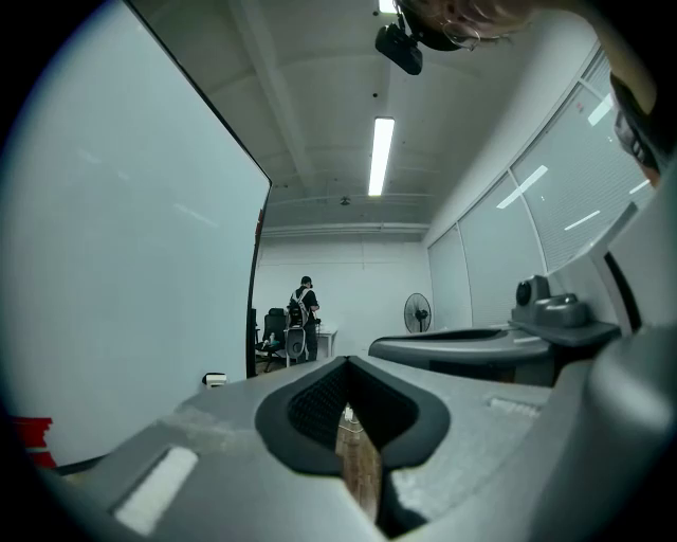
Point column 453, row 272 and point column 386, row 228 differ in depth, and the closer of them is point column 453, row 272.
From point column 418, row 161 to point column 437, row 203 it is 3 ft.
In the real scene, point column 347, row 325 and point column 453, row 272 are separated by 7 ft, point to point.
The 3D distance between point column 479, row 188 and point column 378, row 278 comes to 8 ft.
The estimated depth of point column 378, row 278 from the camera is 11 ft.
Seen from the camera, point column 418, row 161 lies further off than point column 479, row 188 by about 3 ft.
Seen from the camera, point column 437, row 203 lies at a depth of 9 ft.
